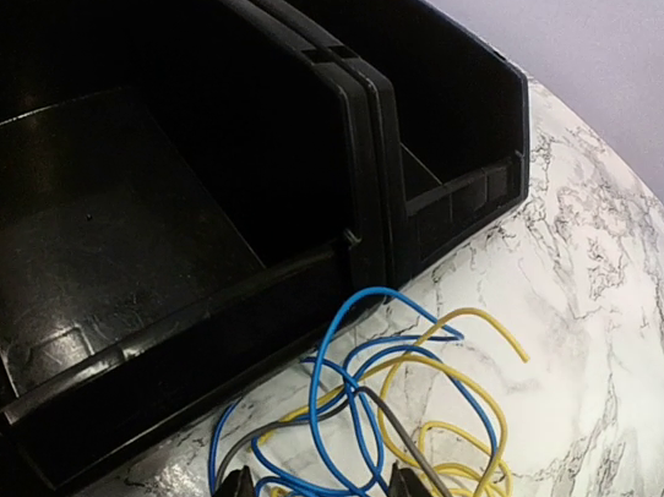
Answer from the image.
further back: the spot at pixel <542, 252> or the spot at pixel <412, 350>: The spot at pixel <542, 252>
viewer distance to the spot at pixel <526, 448>: 6 in
the spot at pixel <473, 356> depth (from camera): 6 in
the spot at pixel <34, 80> → the spot at pixel <542, 252> length: 11 in
depth reading for the spot at pixel <526, 433>: 6 in
viewer distance to the spot at pixel <600, 446>: 6 in
